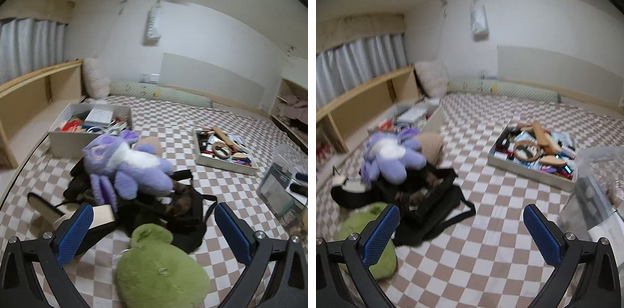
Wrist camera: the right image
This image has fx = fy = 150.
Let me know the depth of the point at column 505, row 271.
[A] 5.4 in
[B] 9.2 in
[B] 9.2 in
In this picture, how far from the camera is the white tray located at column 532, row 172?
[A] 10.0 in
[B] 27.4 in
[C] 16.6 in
[C] 16.6 in
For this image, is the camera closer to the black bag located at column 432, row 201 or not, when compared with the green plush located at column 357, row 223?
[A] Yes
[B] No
[B] No
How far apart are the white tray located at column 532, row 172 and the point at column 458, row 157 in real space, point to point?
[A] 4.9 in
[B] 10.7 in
[B] 10.7 in
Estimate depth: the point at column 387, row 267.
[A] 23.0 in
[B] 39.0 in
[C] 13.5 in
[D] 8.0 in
[D] 8.0 in
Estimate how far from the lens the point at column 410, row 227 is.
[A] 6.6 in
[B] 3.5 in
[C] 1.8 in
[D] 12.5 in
[D] 12.5 in
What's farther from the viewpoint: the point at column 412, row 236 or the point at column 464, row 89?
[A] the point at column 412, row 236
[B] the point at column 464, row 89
[B] the point at column 464, row 89
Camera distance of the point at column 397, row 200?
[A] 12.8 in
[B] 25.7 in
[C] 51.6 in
[A] 12.8 in
